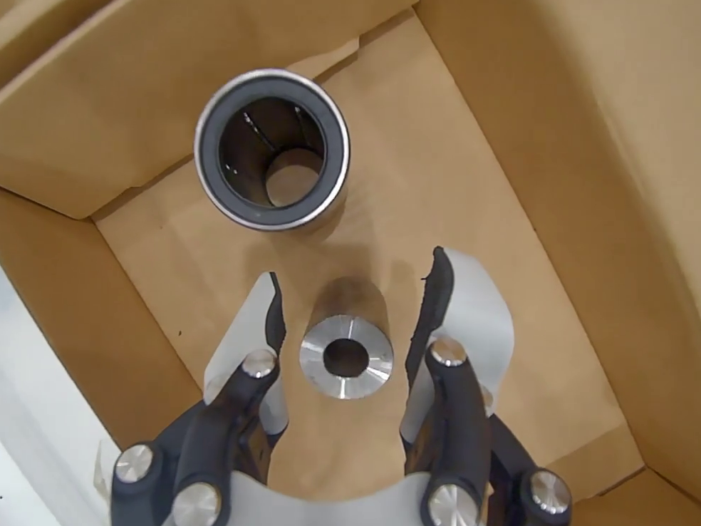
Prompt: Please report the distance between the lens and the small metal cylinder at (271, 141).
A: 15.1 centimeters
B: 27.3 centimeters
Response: A

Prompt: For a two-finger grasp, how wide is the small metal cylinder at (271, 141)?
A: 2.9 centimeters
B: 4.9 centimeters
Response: B

